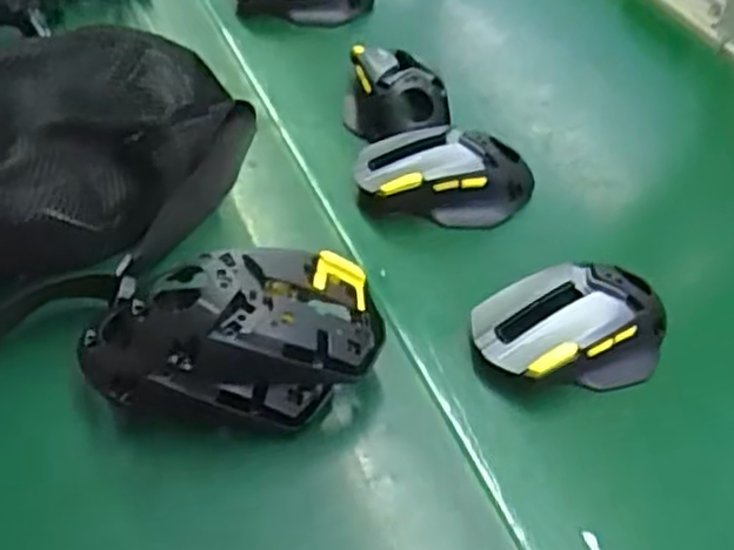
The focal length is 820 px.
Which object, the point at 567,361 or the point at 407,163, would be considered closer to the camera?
the point at 567,361

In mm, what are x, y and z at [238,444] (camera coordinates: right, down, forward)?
(-60, 80, 388)

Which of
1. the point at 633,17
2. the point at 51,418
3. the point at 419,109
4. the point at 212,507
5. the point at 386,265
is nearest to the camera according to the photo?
the point at 212,507

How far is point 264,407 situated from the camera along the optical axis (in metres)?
0.389

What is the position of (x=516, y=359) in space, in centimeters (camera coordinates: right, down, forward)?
(7.7, 4.3, 41.8)

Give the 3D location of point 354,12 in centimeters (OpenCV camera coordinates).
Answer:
(-1.0, -22.2, 68.9)

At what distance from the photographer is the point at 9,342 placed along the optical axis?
43.5 centimetres

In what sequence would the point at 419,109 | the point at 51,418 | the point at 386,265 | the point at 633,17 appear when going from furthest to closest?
1. the point at 633,17
2. the point at 419,109
3. the point at 386,265
4. the point at 51,418

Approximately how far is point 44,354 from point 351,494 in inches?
6.93

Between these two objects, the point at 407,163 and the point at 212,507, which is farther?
the point at 407,163

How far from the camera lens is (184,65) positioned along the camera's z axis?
0.524m

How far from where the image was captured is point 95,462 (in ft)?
1.274

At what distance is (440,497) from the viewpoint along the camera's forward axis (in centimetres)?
37.8

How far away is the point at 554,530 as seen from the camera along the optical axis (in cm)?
37.9

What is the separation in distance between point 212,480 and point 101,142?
20.8cm

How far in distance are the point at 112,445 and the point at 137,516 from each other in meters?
0.039

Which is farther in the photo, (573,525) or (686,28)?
(686,28)

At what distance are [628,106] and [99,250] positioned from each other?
0.573m

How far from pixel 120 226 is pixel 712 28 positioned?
0.532 metres

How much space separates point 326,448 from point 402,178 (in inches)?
7.13

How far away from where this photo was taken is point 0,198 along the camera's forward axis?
0.421 m

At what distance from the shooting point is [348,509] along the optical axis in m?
0.372

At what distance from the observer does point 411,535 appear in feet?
1.200
